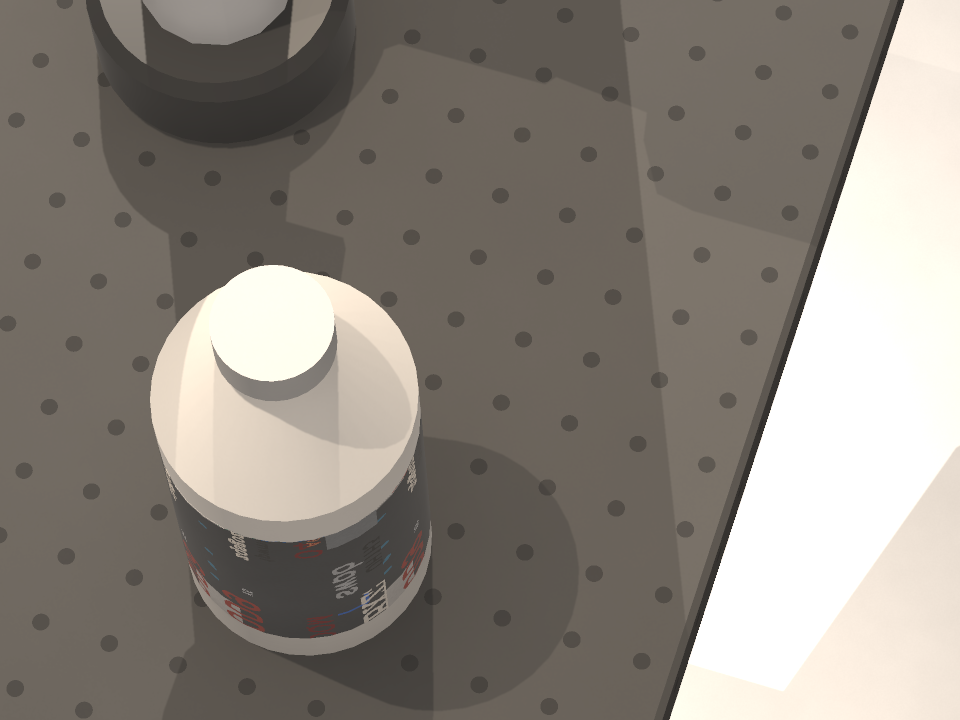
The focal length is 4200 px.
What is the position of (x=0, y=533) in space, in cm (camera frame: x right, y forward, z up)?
(-13.1, 114.6, -4.7)

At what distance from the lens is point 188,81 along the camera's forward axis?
3.795 ft

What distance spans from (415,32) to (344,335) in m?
0.198

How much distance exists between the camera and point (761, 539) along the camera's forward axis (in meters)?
1.916

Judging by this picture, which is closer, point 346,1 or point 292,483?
point 292,483

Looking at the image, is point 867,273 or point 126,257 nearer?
point 126,257

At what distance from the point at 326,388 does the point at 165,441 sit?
48 mm

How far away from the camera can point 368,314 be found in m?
1.042

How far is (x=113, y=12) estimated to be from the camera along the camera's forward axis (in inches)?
45.86

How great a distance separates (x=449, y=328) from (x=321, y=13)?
0.094m

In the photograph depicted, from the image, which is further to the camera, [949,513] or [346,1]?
[949,513]

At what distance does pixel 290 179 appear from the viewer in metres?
1.183

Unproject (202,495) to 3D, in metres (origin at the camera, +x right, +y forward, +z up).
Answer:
(-0.068, 1.034, -0.033)

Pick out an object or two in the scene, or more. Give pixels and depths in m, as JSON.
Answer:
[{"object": "bottle", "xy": [295, 459], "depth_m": 1.021}]

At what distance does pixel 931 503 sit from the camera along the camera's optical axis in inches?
75.62

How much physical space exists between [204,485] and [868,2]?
11.01 inches

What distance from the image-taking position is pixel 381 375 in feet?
3.382

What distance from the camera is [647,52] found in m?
1.196
